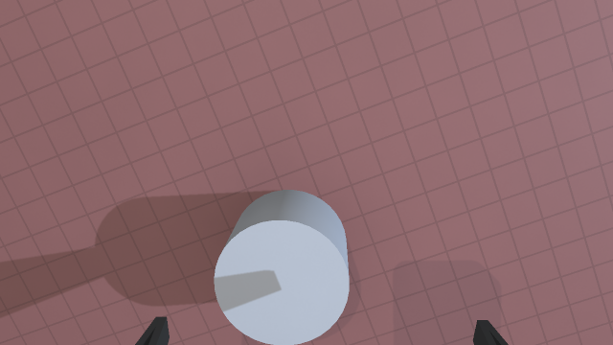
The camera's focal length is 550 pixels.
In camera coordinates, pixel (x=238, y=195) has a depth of 24.7 cm.
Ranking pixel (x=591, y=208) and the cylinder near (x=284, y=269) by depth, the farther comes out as pixel (x=591, y=208).
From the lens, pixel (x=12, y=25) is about 23.4 cm away.
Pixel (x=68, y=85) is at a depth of 23.9 cm.
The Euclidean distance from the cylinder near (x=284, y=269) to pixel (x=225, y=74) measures 8.7 cm.
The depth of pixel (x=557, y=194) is 24.0 cm.
